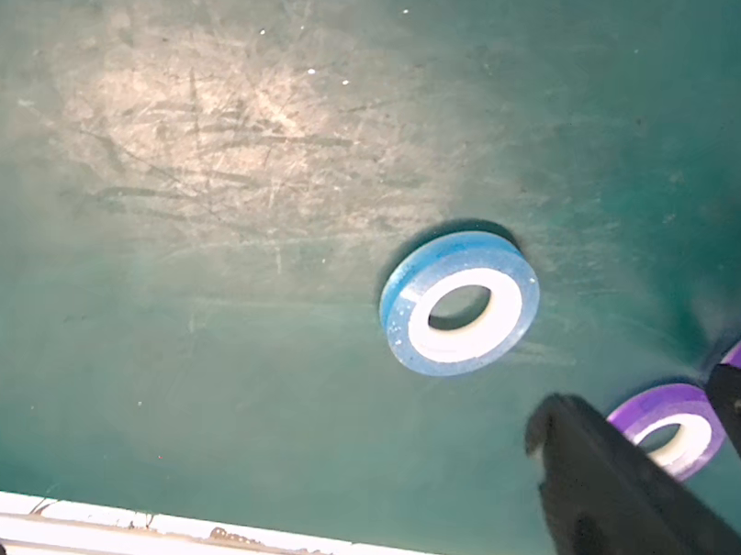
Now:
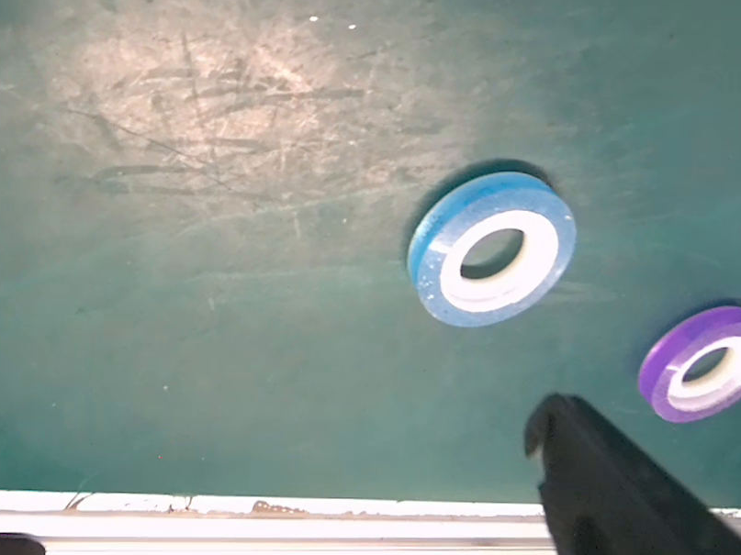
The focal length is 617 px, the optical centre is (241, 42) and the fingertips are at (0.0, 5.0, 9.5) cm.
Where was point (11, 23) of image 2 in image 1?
[38, 46]
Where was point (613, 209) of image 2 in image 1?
[576, 278]
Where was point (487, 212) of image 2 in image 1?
[457, 267]
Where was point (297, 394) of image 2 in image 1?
[265, 423]
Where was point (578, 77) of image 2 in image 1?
[550, 151]
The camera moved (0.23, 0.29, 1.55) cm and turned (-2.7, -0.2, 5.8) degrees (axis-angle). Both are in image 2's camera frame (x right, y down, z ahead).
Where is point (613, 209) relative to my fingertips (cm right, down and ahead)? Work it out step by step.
In image 1: (576, 278)
Lens distortion: small
Corrected for the turn = (576, 278) rotated by (2.7, 0.2, -5.8) degrees = (594, 211)
Shift in x = 594 - 613 = -19 px
Pixels from centre = 594 - 241 = 353 px
Depth = (focal length · move right - pixels from centre · move ahead) / shift = (617 · 0.23 - 353 · 1.55) / (-19) = (141.91 - 547.15) / (-19) = -405.24 / (-19) = 21.3 cm
Right of the camera ≈ 12.9 cm
Down from the camera ≈ 5.4 cm
Offset = (right, down, depth) - fingertips = (12.9, 5.4, 21.3) - (0.0, 5.0, 9.5) = (12.9, 0.4, 11.8) cm
If I closed now, would that point be between the fingertips? no
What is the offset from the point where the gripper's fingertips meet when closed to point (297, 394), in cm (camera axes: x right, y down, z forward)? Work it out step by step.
In image 1: (265, 423)
Lens distortion: small, but non-square pixels can throw off triangulation
Estimated depth ≈ 22.3 cm
Right of the camera ≈ 2.1 cm
Down from the camera ≈ 11.9 cm
Offset = (right, down, depth) - fingertips = (2.1, 11.9, 22.3) - (0.0, 5.0, 9.5) = (2.1, 6.9, 12.8) cm
If I closed now, would that point be between the fingertips? no
